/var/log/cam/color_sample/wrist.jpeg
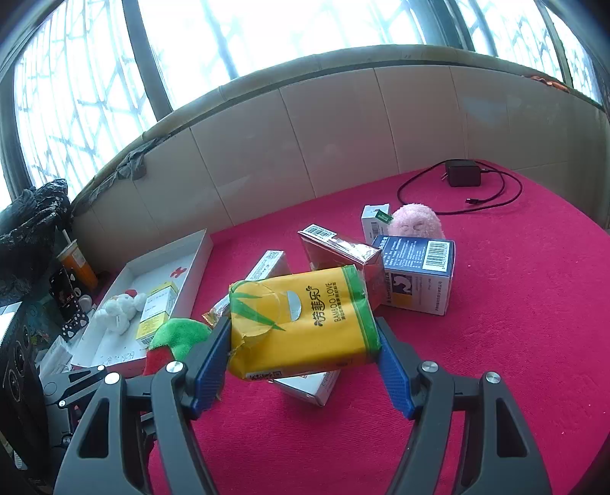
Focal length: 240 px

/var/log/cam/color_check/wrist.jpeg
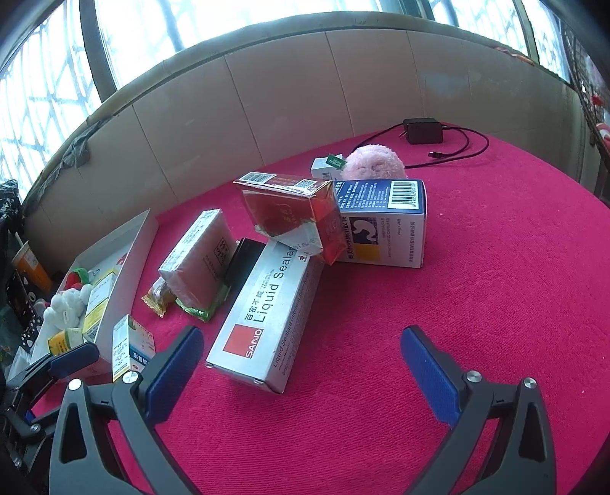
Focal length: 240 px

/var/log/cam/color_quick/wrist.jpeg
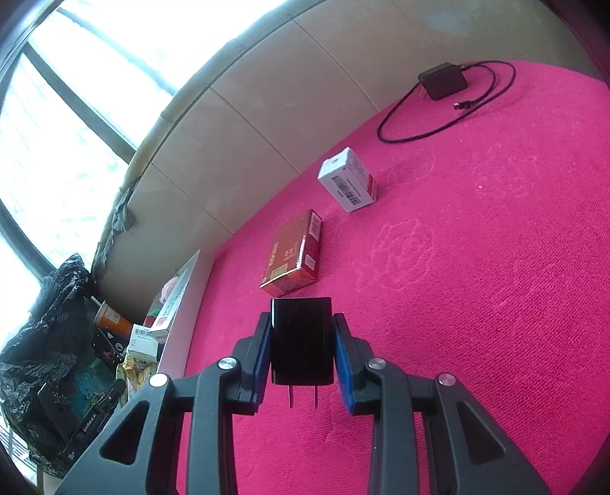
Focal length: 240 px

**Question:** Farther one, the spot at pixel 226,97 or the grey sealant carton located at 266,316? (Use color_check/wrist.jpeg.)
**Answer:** The spot at pixel 226,97, I'd say.

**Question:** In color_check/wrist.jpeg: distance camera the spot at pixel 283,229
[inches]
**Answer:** Close to 6.6 inches.

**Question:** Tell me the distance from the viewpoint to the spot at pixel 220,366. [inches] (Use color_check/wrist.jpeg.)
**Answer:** Depth: 4.8 inches.

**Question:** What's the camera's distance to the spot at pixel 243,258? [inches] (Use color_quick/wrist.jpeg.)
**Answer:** The spot at pixel 243,258 sits about 14.4 inches away.

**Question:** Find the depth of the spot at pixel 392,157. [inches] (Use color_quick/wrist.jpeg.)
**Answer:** The spot at pixel 392,157 sits about 9.4 inches away.

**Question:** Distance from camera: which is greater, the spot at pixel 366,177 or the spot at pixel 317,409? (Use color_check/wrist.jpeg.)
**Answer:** The spot at pixel 366,177 sits farther back.

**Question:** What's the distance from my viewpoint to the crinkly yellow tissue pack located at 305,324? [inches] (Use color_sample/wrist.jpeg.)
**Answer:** 4.3 inches.

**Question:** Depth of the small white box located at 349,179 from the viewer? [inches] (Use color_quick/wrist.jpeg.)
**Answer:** About 7.9 inches from the camera.

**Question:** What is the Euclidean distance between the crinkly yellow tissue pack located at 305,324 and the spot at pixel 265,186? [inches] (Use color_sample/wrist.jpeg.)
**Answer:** Just about 16.9 inches.

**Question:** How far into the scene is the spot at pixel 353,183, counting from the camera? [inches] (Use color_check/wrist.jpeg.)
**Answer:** Somewhere near 7.3 inches.

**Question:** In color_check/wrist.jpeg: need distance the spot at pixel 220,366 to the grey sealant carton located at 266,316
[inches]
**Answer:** About 1.7 inches.

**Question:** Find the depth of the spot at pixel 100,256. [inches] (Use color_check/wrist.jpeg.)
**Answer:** Its depth is about 14.7 inches.

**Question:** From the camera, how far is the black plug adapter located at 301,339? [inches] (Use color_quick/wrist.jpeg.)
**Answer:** The black plug adapter located at 301,339 sits about 4.1 inches away.

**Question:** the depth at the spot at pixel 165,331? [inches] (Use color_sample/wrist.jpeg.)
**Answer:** Looks like 5.1 inches.

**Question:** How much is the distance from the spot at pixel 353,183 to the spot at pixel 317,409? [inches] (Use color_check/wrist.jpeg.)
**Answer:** About 6.6 inches.

